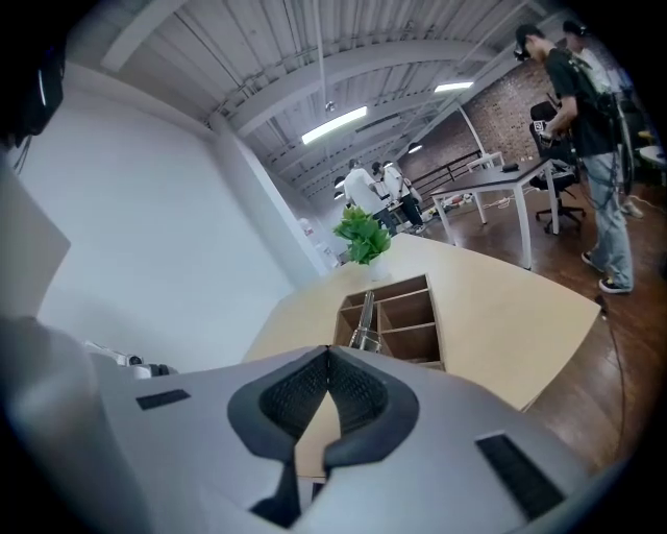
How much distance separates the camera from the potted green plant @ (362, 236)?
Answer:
Maybe 49.5 cm.
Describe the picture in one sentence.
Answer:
A wide-angle view past a gripper's dark jaws shows a light-coloured table with a compartmented box and a green plant, in a large room where several people are standing in the background.
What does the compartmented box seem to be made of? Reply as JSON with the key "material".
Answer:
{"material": "wood"}
